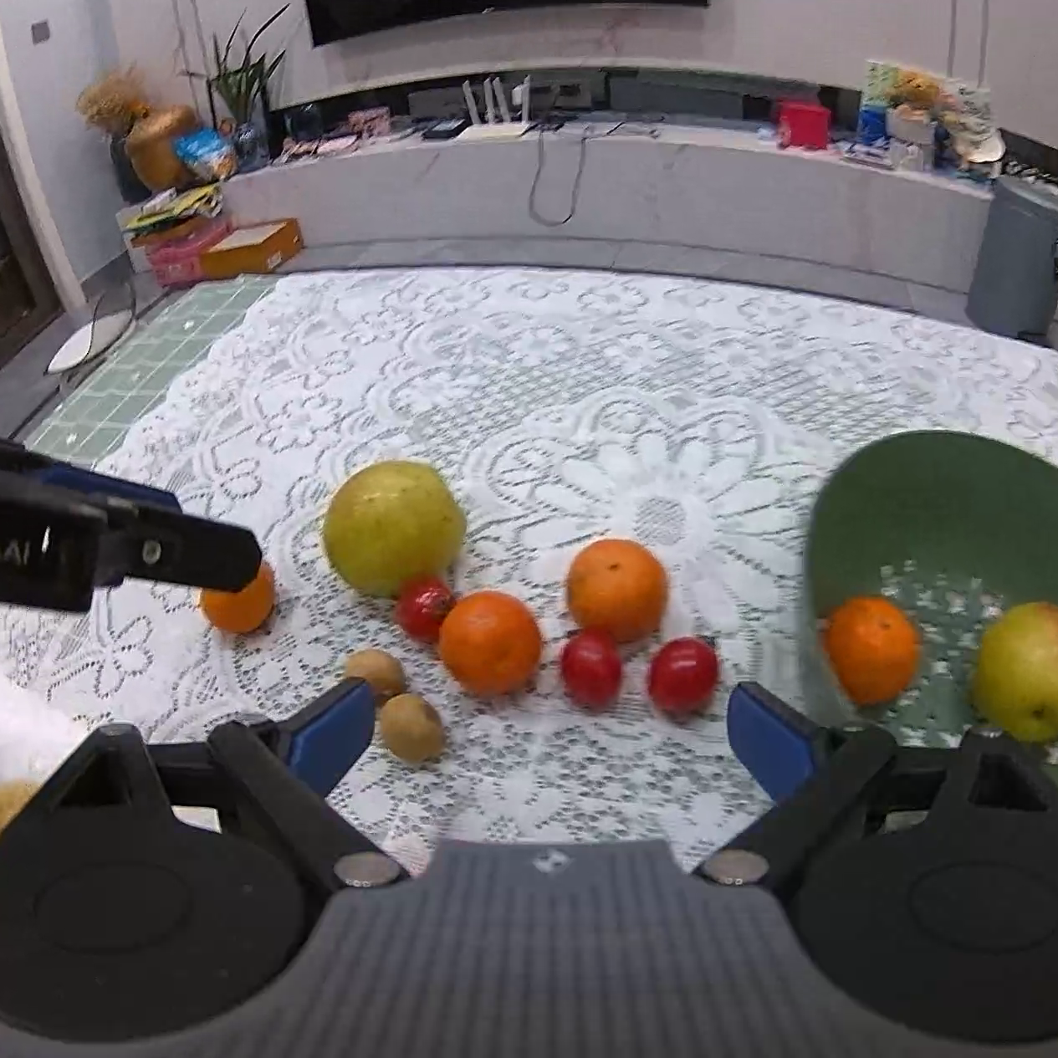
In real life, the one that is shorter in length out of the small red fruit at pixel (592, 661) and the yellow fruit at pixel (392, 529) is the small red fruit.
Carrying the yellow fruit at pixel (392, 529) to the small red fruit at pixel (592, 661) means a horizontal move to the right in the frame.
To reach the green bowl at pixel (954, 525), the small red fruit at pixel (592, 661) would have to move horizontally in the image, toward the right.
